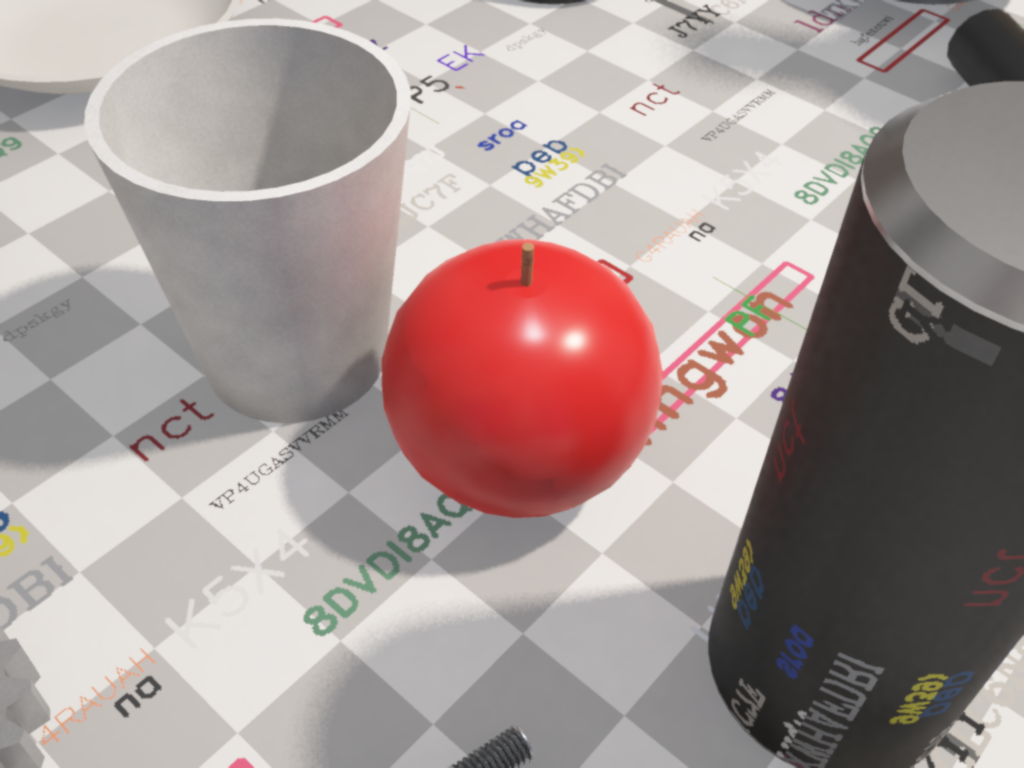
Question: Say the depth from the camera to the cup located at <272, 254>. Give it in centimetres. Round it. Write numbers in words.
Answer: twenty-three centimetres

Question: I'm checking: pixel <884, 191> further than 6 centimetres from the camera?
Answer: yes

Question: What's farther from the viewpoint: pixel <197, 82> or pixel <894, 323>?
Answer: pixel <197, 82>

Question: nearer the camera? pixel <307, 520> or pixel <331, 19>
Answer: pixel <307, 520>

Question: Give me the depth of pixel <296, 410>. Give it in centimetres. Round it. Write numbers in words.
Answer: twenty-seven centimetres

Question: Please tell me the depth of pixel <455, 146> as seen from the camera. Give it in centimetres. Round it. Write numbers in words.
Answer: thirty-six centimetres

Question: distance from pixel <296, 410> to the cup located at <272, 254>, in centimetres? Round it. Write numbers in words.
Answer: six centimetres

